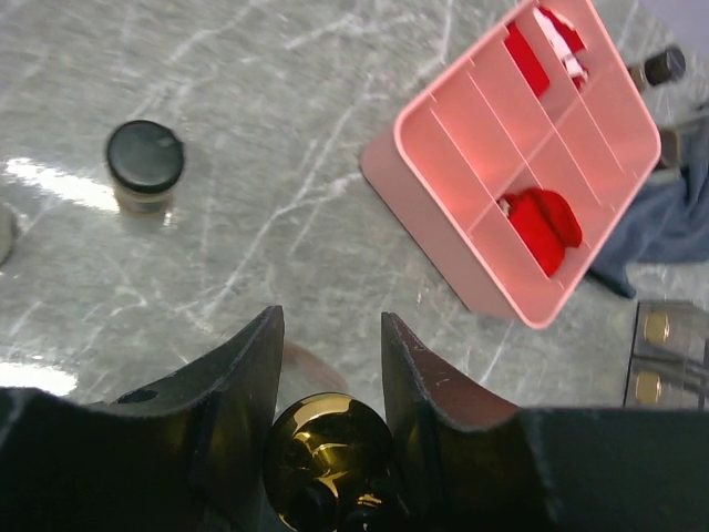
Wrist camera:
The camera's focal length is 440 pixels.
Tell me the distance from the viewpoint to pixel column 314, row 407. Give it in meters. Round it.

Looks like 0.11 m.

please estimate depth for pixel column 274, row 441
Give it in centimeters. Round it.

I'd say 11 cm.

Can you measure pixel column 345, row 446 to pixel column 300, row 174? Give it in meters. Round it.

approx 0.31 m

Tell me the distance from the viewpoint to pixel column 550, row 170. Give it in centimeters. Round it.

Estimated at 48 cm.

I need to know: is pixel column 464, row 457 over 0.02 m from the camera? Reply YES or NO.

YES

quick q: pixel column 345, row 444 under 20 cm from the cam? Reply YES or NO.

YES

